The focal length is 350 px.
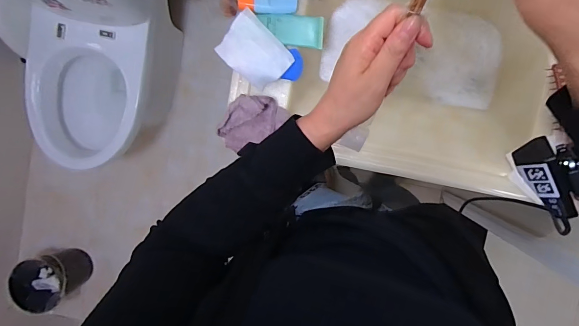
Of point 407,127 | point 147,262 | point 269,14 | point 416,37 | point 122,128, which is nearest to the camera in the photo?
point 416,37

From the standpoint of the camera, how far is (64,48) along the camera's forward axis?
1244mm

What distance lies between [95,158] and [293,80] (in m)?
0.843

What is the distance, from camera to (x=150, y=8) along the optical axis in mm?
1144

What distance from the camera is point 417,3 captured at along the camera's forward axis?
27.4 cm

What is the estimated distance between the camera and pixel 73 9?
42.17 inches

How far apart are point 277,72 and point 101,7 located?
2.265 feet

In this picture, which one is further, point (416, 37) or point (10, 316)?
point (10, 316)

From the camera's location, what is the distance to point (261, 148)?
37.7 centimetres

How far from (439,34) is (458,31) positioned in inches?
1.53

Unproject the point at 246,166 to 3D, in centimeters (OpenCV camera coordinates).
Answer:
(-4.6, 0.5, 38.9)

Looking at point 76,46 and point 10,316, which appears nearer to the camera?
point 76,46

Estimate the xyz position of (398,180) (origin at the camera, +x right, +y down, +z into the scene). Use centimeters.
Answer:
(44.9, 7.1, 140.0)

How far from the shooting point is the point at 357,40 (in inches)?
11.78

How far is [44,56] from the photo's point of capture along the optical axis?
3.978 feet

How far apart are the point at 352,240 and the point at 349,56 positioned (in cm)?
23.9

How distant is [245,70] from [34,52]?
0.945 metres

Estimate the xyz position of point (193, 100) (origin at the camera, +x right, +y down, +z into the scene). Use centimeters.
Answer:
(-43.7, -28.9, 164.5)

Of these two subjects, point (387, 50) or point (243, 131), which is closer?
point (387, 50)

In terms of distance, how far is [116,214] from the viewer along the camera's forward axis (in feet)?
5.666

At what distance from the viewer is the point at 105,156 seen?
122.2 cm

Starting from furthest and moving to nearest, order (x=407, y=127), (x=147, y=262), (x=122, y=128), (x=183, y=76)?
(x=183, y=76)
(x=122, y=128)
(x=407, y=127)
(x=147, y=262)

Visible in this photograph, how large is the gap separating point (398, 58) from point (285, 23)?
1.419ft
